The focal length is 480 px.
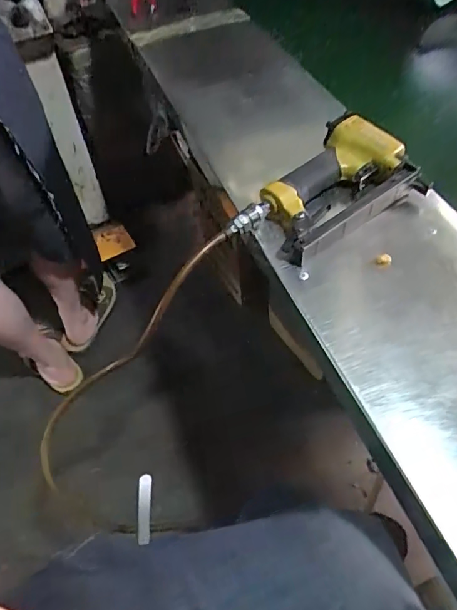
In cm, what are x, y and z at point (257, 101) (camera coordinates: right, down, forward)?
(8.1, -56.5, 132.1)

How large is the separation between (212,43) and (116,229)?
63.0 centimetres

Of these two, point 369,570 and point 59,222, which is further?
point 59,222

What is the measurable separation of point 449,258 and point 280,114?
1.024 meters

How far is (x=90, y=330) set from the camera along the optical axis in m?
1.279

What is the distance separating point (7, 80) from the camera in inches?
29.44

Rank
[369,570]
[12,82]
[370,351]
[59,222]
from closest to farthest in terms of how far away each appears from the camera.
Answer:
[369,570] → [370,351] → [12,82] → [59,222]

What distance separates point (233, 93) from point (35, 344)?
803 mm

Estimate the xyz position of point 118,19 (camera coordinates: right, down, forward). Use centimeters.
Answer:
(-27.8, -71.8, 119.4)

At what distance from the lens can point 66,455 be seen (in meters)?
1.137

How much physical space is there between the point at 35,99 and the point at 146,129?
1.932 ft

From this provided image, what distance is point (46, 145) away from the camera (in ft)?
2.990

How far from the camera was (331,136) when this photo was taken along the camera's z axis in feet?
1.889

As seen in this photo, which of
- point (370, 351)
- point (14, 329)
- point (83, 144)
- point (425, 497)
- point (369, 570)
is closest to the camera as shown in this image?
point (369, 570)

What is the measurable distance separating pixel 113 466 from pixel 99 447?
0.187 feet

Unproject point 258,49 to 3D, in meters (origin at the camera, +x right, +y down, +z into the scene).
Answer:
(0.071, -0.599, 1.116)

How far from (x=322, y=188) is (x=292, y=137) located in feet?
3.416

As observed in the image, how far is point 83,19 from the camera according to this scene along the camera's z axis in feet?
4.609

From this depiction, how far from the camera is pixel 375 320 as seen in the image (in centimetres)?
45.0

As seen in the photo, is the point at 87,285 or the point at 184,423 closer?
the point at 184,423

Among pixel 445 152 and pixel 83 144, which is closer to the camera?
pixel 445 152

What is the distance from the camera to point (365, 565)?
1.124 ft

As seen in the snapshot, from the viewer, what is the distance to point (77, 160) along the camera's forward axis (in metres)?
1.346
